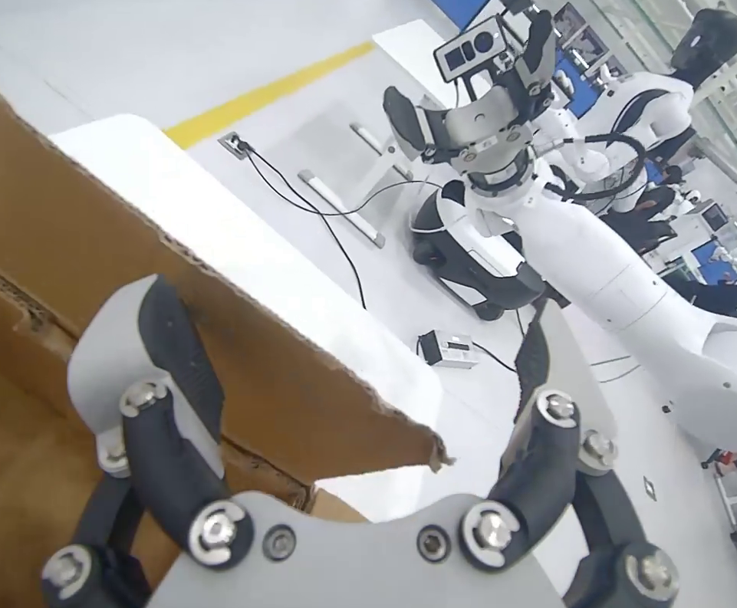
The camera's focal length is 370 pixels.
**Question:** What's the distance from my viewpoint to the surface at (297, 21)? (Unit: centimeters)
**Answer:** 249.6

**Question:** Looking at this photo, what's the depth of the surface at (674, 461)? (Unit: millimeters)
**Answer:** 2771

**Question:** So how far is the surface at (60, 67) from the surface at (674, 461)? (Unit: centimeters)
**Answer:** 430.0

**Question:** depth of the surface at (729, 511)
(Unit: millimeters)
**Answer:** 2975

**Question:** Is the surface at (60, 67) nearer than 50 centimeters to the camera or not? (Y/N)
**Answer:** N.

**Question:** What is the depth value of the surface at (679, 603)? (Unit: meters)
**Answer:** 1.987

